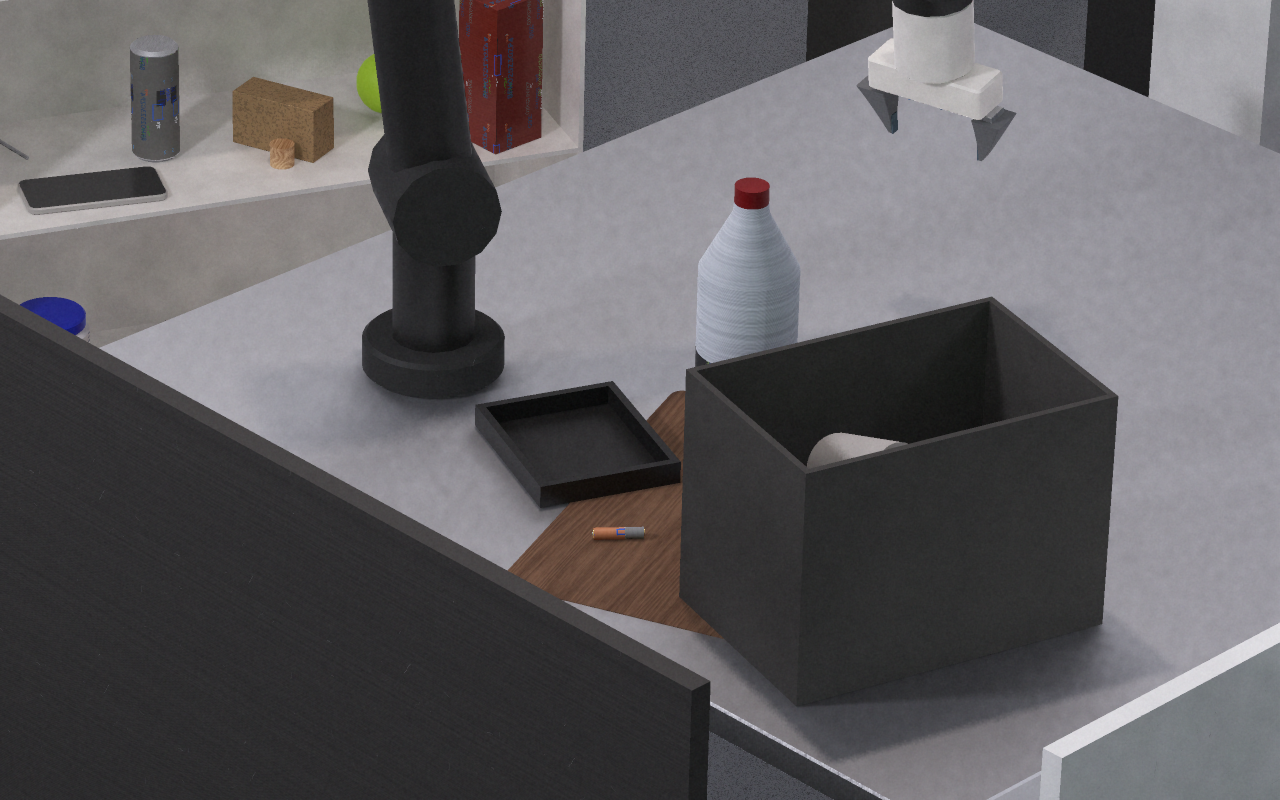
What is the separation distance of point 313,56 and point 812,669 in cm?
196.9

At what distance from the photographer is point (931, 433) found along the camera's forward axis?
5005 millimetres

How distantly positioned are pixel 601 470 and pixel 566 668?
719mm

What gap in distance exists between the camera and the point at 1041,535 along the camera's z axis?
485.2 centimetres

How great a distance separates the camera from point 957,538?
15.774ft

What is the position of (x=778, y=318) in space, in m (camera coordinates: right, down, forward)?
(0.119, -0.070, 4.973)

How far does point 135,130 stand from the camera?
6394mm

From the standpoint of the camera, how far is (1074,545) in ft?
15.996

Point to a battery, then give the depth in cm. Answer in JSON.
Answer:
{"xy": [618, 533], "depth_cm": 503.3}

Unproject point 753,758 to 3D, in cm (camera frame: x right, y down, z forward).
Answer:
(11.5, 36.3, 588.2)

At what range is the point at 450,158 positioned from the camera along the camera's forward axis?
16.977 ft

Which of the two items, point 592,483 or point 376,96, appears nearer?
point 592,483

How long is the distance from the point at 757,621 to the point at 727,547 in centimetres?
6.9

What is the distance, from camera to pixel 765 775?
5854 mm

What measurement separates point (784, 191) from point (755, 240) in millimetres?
700

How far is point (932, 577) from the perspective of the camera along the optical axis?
481.3cm

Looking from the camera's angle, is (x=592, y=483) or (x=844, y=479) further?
(x=592, y=483)

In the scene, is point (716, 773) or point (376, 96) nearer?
point (716, 773)
